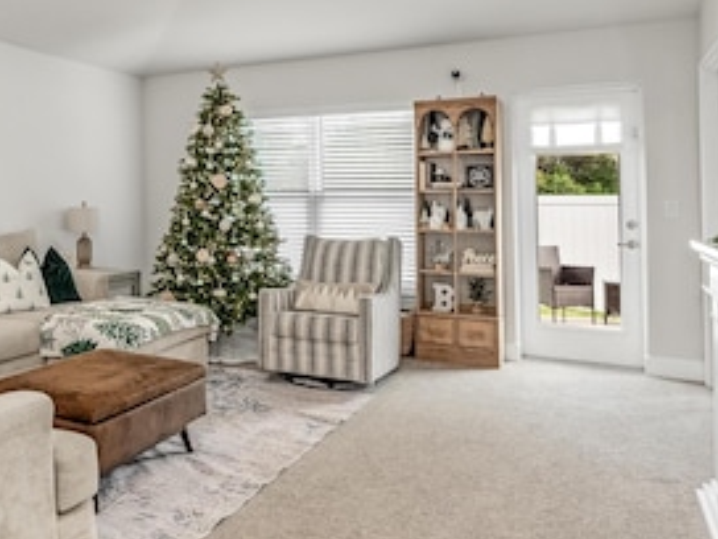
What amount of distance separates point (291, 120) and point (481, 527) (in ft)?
14.8

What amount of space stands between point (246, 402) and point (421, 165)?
254cm

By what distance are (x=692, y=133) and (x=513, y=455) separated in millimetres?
2941

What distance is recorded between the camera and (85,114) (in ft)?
21.0

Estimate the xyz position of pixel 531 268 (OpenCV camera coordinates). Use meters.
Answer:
(1.29, -0.03, 6.35)

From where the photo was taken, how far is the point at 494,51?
622cm

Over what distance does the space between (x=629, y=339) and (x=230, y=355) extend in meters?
3.04

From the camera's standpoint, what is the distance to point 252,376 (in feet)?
18.3

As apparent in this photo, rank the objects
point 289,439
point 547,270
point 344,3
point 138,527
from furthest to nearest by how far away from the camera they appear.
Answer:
point 547,270, point 344,3, point 289,439, point 138,527

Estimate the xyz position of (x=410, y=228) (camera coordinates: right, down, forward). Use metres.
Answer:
(0.39, -0.37, 6.70)

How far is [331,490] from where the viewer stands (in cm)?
351

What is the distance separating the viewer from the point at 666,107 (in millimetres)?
5823

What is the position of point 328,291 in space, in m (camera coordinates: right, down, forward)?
(-0.26, 0.15, 5.53)

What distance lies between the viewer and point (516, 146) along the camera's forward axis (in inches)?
245

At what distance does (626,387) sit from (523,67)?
2483 mm

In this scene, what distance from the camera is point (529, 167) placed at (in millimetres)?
6241

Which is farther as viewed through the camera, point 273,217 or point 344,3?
point 273,217

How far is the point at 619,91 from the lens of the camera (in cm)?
596

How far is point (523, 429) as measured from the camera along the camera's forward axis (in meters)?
4.58

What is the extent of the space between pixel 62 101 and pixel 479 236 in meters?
3.73

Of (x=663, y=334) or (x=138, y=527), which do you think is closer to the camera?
(x=138, y=527)

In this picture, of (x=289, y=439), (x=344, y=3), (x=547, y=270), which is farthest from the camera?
(x=547, y=270)
